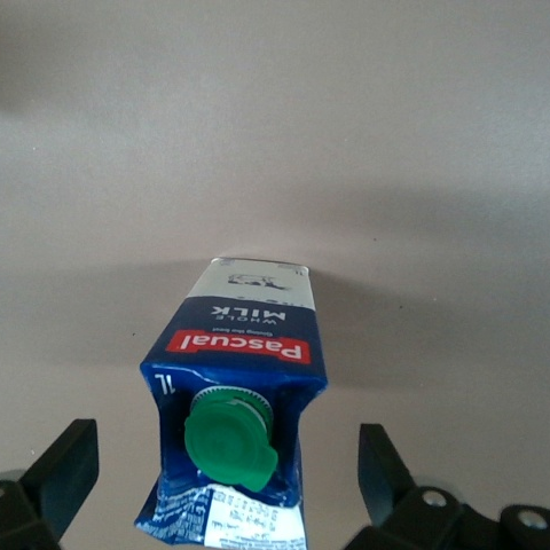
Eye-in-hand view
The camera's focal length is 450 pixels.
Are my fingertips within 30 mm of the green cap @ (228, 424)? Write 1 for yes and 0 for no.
1

